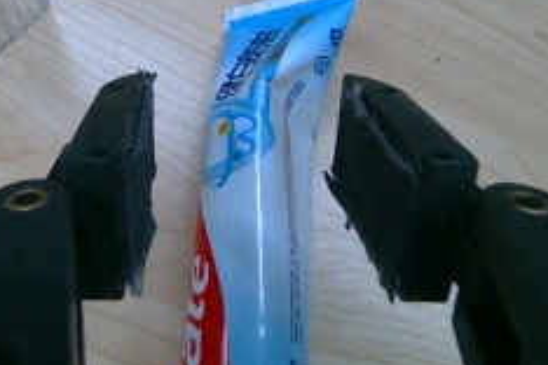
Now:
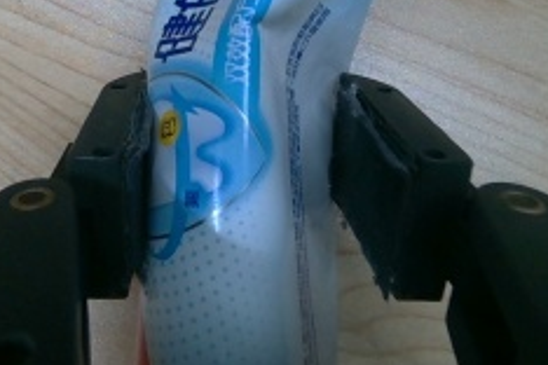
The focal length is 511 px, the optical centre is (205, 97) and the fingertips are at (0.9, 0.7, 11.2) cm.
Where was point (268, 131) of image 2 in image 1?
[273, 130]
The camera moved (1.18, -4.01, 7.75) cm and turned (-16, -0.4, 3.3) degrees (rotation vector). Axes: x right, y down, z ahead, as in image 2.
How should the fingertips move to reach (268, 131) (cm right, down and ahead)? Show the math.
Same point in image 1: (273, 130)
Lens distortion: small
With the camera's turn undone = (273, 130) rotated by (16, 0.4, -3.3) degrees = (276, -19)
Disparity in y = -19 - 131 = -150 px
Pixels from centre = -19 - 97 = -116 px
Depth = (focal length * move down - pixels from centre * move ahead) / disparity = (511 * (-4.01) - (-116) * 7.75) / (-150) = (-2049.11 - (-899)) / (-150) = -1150.11 / (-150) = 7.7 cm
Right of the camera = (x - centre x) * depth / focal length = (268 - 205) * 7.7 / 511 = 0.9 cm
Down from the camera = (y - centre y) * depth / focal length = (131 - 97) * 7.7 / 511 = 0.5 cm
Offset = (right, down, depth) - fingertips = (0.9, 0.5, 7.7) - (0.9, 0.7, 11.2) = (0.0, -0.2, -3.5) cm
Between the fingers? maybe
